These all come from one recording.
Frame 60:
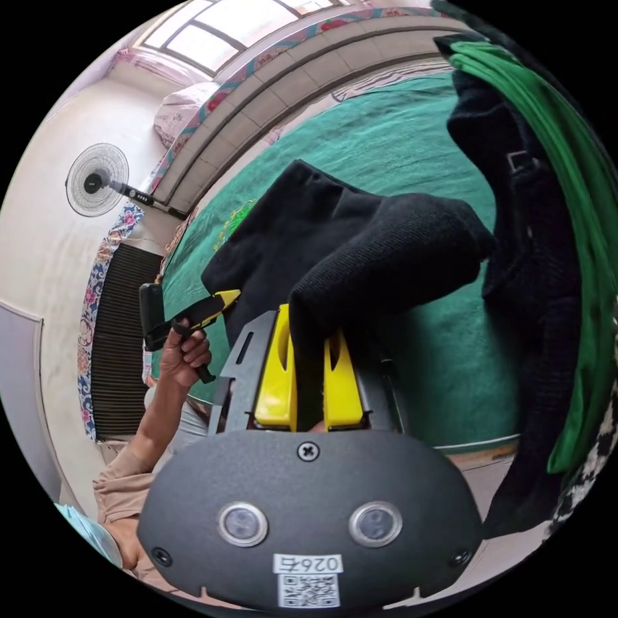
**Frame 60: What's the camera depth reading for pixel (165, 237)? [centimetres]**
~298.9 centimetres.

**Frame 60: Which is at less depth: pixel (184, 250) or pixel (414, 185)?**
Pixel (414, 185).

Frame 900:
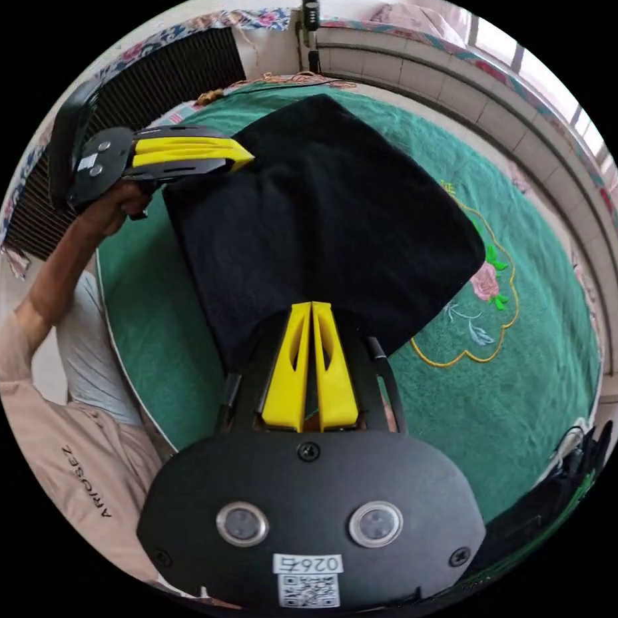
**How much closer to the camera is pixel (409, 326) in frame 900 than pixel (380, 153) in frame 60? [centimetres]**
20.5 centimetres.

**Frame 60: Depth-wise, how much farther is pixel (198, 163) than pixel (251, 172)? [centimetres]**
~119.1 centimetres.

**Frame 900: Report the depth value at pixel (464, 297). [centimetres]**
~39.4 centimetres.

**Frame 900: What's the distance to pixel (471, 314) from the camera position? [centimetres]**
~38.1 centimetres.

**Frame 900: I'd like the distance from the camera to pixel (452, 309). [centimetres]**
~39.2 centimetres.

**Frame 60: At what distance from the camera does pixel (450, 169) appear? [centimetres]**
~40.9 centimetres.

